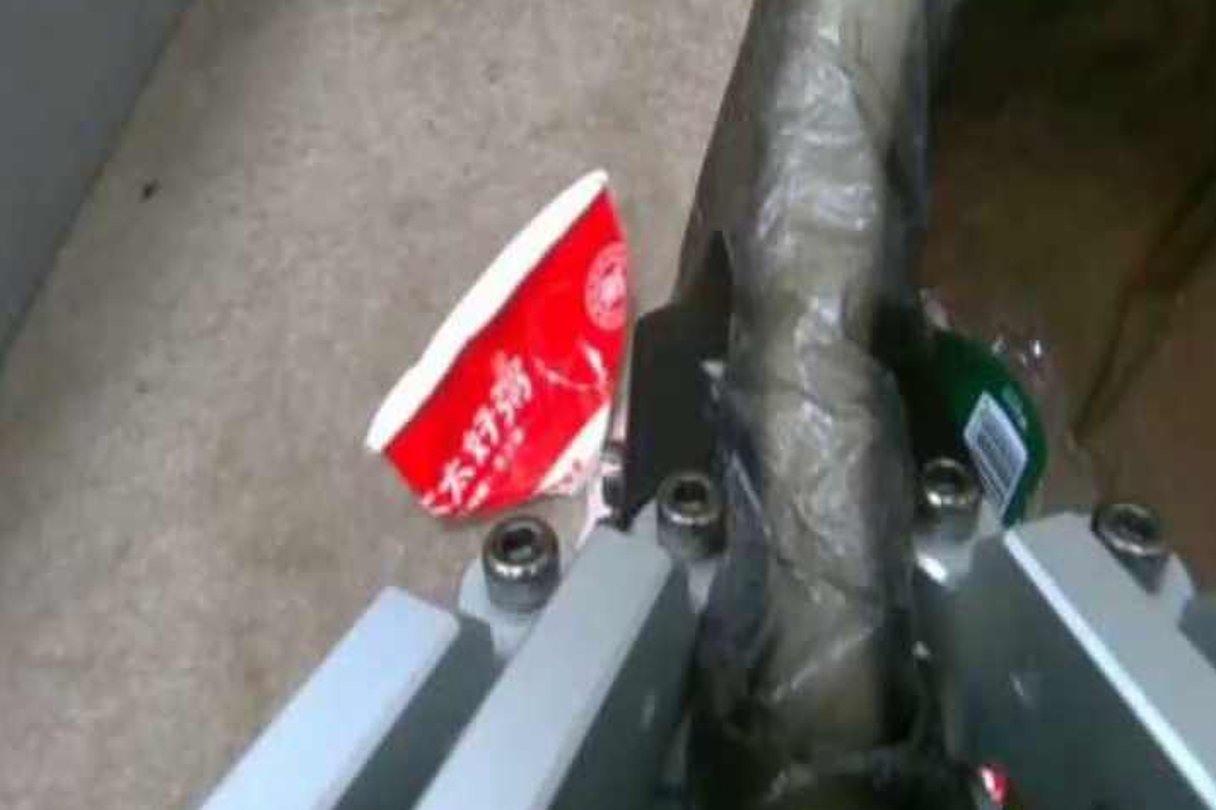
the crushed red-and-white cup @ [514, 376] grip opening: 9.9 centimeters
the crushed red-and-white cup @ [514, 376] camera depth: 45.3 centimeters
